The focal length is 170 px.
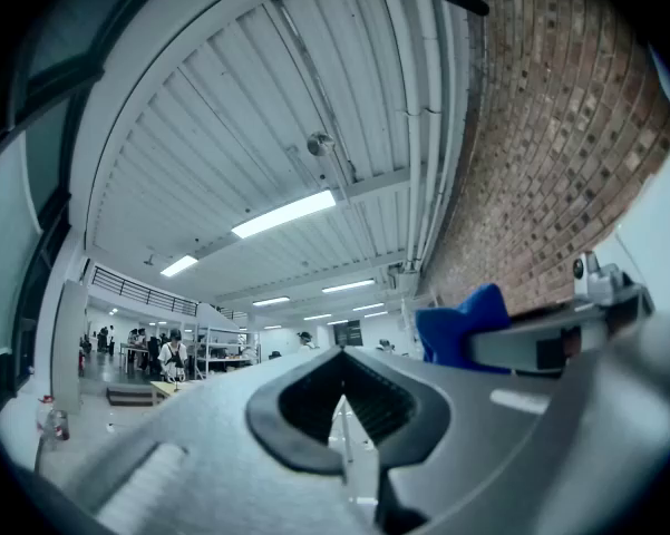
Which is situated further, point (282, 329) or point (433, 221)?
point (282, 329)

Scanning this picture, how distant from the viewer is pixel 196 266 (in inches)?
108.36

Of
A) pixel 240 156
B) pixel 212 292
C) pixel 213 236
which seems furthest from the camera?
pixel 212 292

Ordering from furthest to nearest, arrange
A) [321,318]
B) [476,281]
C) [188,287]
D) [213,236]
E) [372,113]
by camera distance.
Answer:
[321,318]
[188,287]
[213,236]
[476,281]
[372,113]

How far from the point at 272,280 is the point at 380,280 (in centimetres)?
270.9

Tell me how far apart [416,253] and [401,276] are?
3.723 feet

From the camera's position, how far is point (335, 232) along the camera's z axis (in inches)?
95.42

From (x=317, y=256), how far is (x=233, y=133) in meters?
2.270

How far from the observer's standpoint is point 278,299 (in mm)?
3964

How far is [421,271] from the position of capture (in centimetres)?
357.9

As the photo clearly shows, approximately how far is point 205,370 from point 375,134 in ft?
18.378

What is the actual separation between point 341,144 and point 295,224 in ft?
3.893

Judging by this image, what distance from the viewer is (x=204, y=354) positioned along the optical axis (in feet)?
11.205

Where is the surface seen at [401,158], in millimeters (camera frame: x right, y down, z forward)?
(660, -1068, 1409)

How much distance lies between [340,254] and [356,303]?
7.718ft

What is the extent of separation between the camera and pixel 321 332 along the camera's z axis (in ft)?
17.950

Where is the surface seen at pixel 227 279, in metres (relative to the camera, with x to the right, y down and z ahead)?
(-2.424, 0.274, 3.416)

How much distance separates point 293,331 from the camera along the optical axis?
5390 mm

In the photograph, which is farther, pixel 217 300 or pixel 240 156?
pixel 217 300

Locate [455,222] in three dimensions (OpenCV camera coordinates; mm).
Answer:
(1279, -475, 1526)

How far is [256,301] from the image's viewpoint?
415.7cm

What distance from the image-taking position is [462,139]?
35.40 inches

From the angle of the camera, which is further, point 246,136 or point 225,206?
point 225,206
